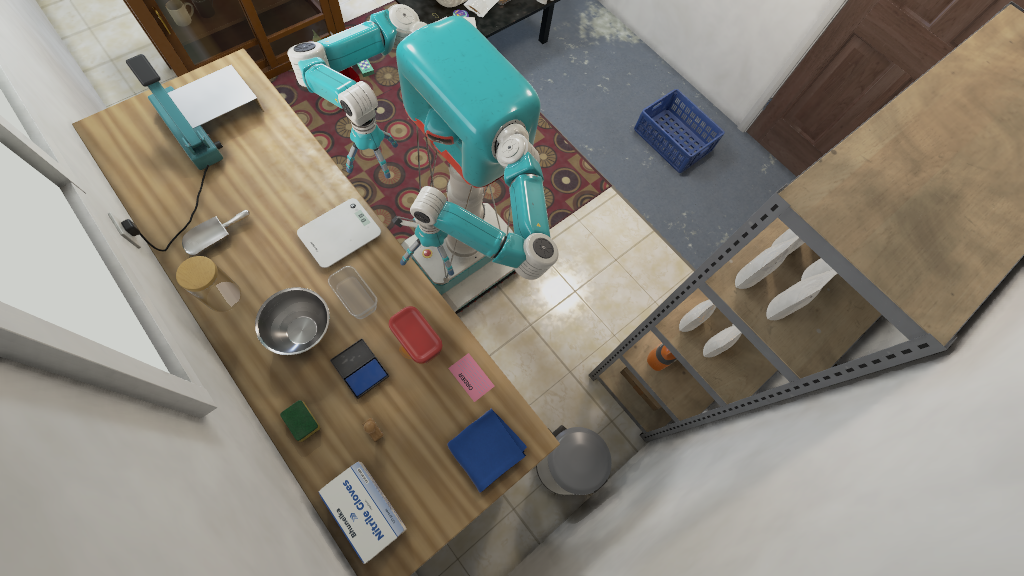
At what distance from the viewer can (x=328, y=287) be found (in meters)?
1.567

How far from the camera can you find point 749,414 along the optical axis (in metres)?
1.507

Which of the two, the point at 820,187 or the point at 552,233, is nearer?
the point at 820,187

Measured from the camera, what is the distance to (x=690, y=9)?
2.957 meters

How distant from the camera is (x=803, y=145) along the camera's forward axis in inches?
113.57

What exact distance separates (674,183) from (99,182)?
2622mm

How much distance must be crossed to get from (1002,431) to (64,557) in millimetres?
1027

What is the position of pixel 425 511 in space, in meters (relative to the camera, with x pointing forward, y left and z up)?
(1.353, 0.231, -0.596)

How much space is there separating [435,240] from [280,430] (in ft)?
2.258

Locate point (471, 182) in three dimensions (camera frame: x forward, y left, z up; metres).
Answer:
(1.563, 0.125, 0.325)

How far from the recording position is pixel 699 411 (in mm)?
1959

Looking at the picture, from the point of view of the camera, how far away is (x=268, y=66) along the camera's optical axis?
115.25 inches

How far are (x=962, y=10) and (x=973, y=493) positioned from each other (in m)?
2.350

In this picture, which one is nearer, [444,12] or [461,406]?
[461,406]

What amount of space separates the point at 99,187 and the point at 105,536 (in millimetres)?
1351

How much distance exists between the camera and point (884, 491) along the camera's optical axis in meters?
0.689

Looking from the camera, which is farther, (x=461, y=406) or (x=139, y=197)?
(x=139, y=197)

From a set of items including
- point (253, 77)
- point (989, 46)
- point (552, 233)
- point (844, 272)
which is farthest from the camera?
point (552, 233)

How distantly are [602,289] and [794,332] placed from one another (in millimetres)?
1374

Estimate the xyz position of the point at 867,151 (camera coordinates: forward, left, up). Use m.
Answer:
(1.057, -0.741, 0.285)

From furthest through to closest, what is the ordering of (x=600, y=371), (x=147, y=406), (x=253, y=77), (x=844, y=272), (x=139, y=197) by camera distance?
(x=600, y=371)
(x=253, y=77)
(x=139, y=197)
(x=844, y=272)
(x=147, y=406)

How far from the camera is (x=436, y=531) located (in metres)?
1.337

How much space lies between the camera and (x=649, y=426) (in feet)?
7.526
